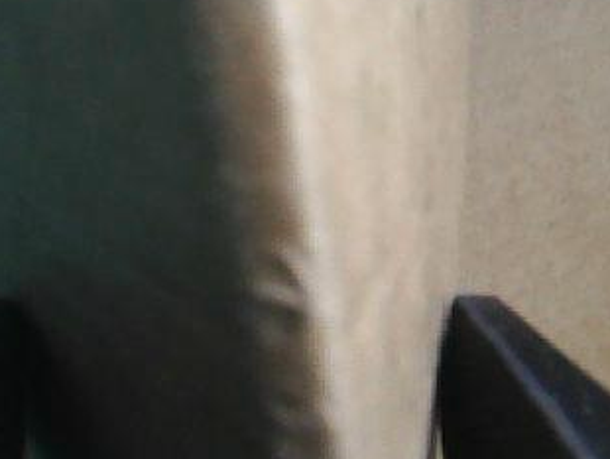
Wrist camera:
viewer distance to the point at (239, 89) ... 7.5 cm
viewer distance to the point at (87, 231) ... 9.6 cm
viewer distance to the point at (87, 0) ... 8.2 cm
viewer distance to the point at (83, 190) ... 9.4 cm
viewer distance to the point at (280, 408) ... 8.2 cm
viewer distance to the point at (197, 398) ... 8.9 cm
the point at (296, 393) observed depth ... 8.2 cm
